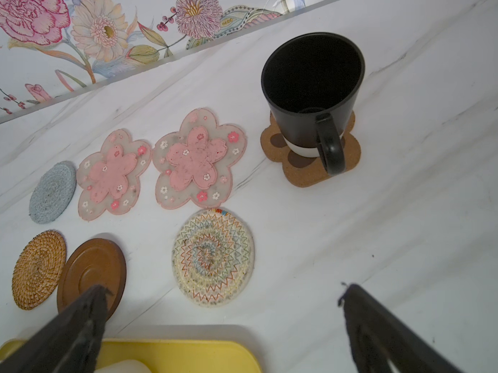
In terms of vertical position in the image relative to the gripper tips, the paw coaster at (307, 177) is further up.
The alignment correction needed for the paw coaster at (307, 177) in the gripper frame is 10.5 centimeters to the right and 5.7 centimeters down.
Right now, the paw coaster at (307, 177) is 21.9 centimeters from the gripper tips.
